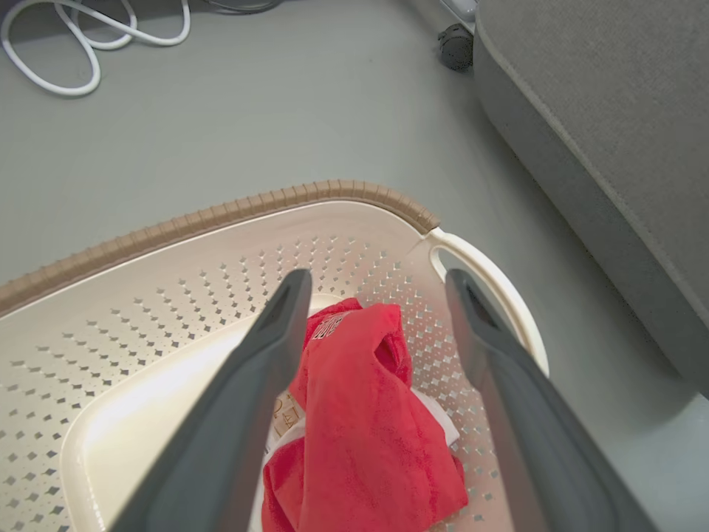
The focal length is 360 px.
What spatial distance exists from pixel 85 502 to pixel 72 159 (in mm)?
296

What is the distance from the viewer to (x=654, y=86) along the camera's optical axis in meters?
0.250

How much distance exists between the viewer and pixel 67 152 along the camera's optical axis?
359mm

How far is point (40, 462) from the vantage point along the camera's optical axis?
9.22 inches

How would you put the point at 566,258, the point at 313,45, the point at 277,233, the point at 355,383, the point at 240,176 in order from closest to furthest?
the point at 355,383
the point at 277,233
the point at 240,176
the point at 566,258
the point at 313,45

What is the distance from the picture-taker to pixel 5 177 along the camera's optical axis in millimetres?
339

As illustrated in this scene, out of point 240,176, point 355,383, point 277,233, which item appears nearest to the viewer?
point 355,383

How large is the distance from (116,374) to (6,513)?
0.292 ft

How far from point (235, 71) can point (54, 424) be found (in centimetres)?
39.6

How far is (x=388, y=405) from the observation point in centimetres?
18.6

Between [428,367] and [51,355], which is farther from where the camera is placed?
[428,367]

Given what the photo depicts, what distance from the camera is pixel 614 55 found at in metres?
0.267

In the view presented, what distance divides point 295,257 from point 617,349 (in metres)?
0.387

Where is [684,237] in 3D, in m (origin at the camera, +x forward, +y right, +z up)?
(0.269, 0.277, 0.023)

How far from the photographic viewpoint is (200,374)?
0.294 meters

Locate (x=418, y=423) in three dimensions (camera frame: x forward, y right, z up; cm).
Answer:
(19.4, 3.5, -8.5)

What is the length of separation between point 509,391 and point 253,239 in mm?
188

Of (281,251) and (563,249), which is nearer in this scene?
(281,251)

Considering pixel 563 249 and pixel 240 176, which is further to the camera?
pixel 563 249

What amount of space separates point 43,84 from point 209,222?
337 mm

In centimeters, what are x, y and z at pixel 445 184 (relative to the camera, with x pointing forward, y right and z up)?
(43.8, 11.3, 10.3)

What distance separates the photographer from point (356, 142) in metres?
0.436

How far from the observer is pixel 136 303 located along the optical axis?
8.55 inches
